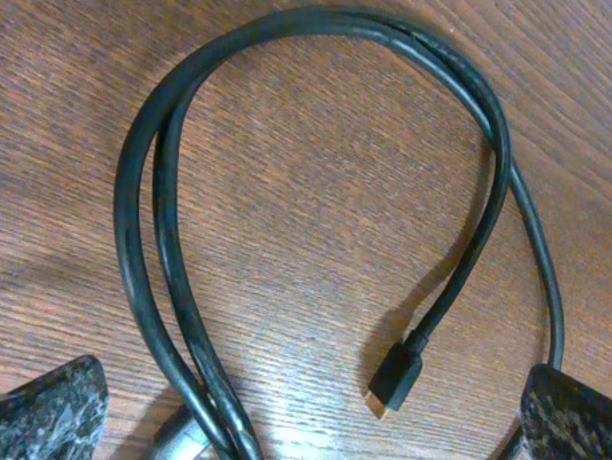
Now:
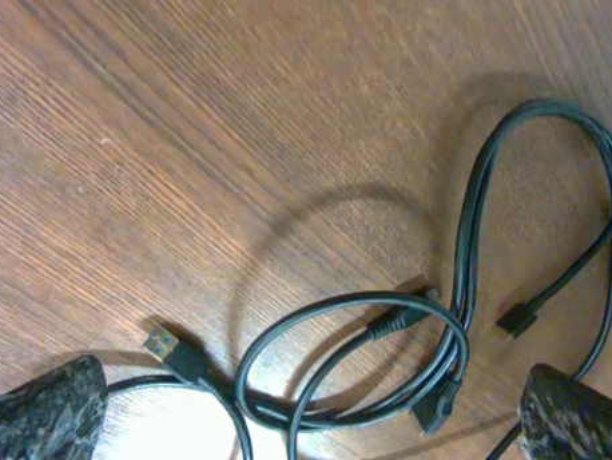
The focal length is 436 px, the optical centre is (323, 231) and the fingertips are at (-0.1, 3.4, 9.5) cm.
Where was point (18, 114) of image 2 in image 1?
out of view
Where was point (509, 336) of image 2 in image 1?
[386, 409]
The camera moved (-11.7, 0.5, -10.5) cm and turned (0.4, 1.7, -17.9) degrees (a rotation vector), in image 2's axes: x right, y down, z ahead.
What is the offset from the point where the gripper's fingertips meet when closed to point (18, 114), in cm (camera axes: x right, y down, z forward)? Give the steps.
In image 1: out of view, so can't triangulate
Depth by eye ≈ 16.6 cm
Right of the camera ≈ -11.8 cm
Down from the camera ≈ -4.5 cm
From the fingertips = (right, down, depth) − fingertips = (-11.8, -4.5, 16.6) − (-0.1, 3.4, 9.5) = (-11.7, -7.9, 7.1) cm
Between the fingers? no
